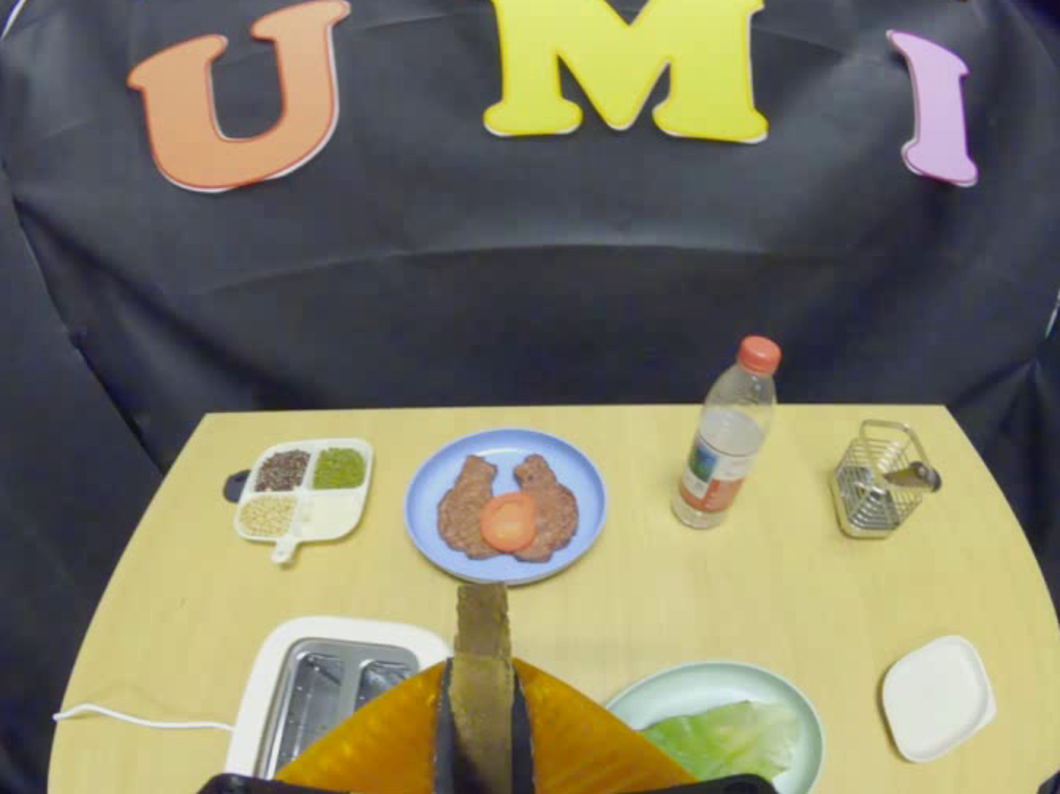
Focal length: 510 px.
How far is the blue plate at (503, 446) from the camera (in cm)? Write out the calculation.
Physical span: about 20.5 cm
Opposite edges: (405, 506), (605, 506)
Span in the image = 605 - 405 = 200 px
Distance from the camera = focal length * physical span / span in the image = 510 * 20.5 / 200 = 52.3 cm
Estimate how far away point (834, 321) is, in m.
0.654
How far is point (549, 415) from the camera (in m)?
0.642
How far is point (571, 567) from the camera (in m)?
0.474
